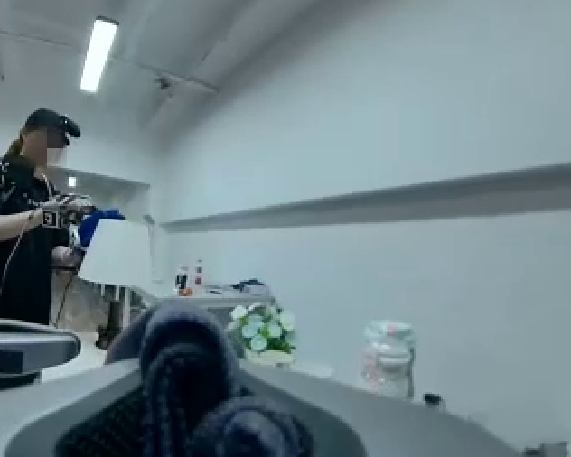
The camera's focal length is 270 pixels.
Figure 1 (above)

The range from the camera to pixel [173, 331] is 7.6 cm.
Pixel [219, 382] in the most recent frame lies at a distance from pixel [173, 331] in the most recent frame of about 2.2 cm.
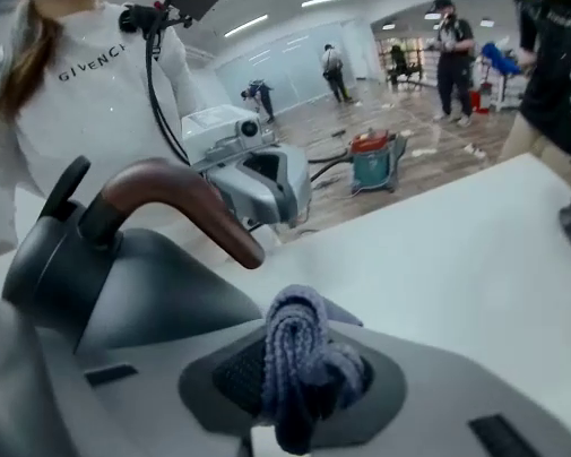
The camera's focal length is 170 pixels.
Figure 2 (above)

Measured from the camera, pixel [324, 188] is 160.7 cm away.
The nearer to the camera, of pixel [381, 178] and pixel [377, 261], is pixel [377, 261].
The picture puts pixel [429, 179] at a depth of 114.6 cm.
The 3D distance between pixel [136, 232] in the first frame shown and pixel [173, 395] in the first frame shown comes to 68.1 cm.
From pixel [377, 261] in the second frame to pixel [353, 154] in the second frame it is 123.9 cm.
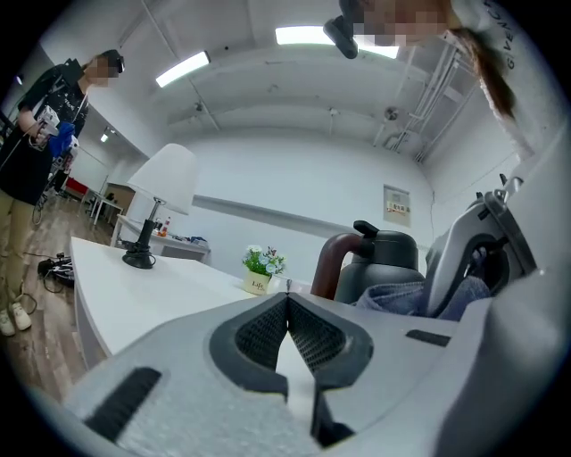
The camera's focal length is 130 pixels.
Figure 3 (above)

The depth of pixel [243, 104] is 185.5 cm.
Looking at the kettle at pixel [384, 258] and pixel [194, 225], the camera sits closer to the kettle at pixel [384, 258].
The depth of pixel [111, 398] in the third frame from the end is 6.4 cm.
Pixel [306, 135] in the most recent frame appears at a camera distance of 204.1 cm.
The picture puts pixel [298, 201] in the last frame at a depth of 173.6 cm.
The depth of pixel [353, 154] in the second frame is 119.8 cm.
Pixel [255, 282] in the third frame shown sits 48.2 cm from the camera.
